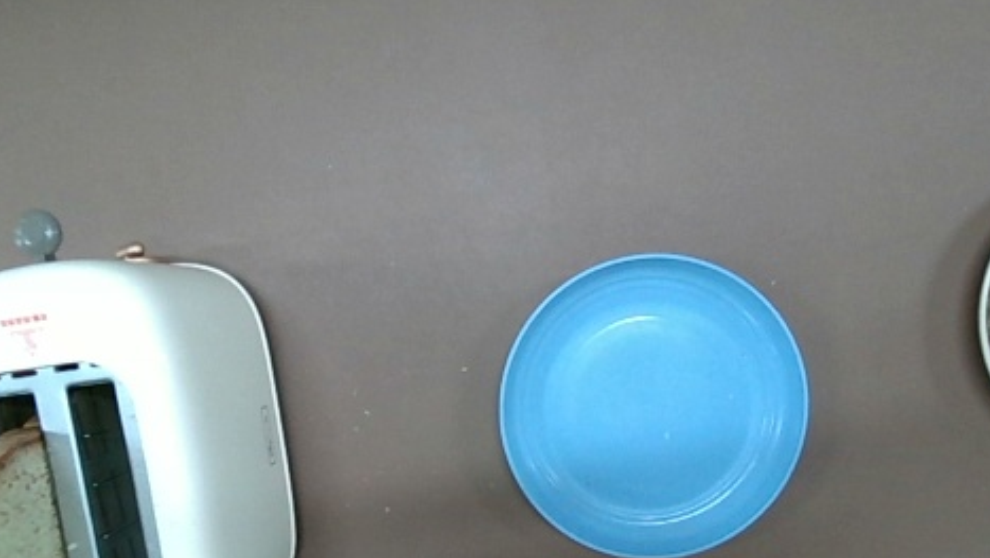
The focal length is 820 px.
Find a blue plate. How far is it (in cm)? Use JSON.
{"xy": [656, 389], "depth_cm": 54.5}
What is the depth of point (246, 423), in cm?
48.3
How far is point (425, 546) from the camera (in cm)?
56.8
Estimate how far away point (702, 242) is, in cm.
53.9
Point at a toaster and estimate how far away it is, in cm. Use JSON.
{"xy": [138, 357], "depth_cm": 39.9}
